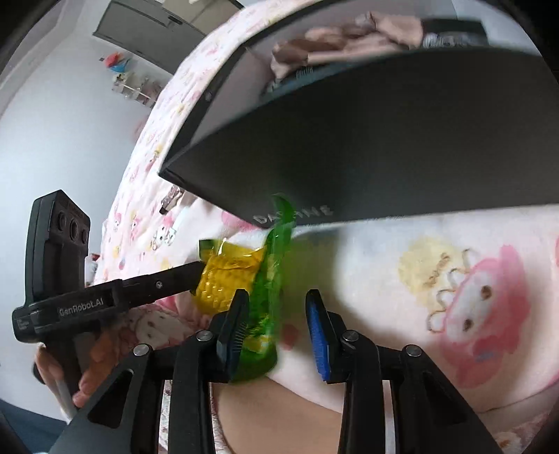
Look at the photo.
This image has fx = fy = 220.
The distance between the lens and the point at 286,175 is 104 mm.
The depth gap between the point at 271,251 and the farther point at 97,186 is 1403 mm.
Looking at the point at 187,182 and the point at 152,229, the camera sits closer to the point at 187,182.
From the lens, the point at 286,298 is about 144 mm away.
